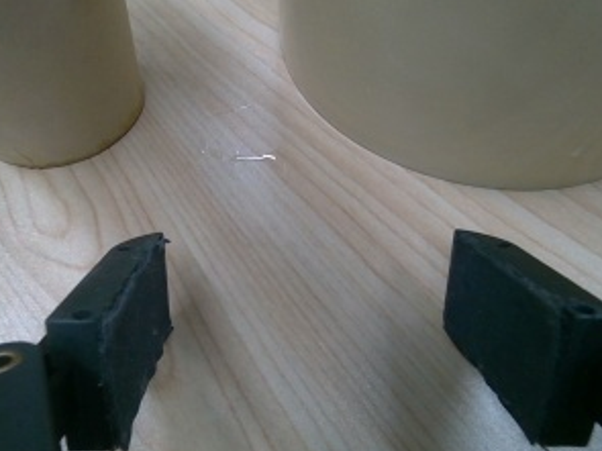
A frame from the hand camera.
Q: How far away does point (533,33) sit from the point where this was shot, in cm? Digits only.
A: 9.0
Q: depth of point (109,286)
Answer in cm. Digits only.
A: 6.9
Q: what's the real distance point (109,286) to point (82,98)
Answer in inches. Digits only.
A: 2.6
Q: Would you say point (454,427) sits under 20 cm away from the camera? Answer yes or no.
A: Yes.
